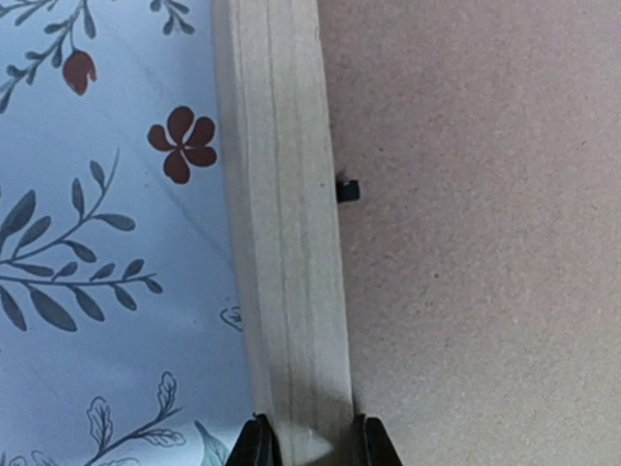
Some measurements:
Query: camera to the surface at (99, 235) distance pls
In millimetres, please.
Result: 92
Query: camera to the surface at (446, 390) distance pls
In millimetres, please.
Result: 121
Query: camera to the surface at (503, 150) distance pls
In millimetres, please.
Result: 122
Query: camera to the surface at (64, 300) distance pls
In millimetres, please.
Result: 90
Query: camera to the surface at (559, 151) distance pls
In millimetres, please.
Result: 129
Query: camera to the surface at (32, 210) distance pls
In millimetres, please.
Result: 86
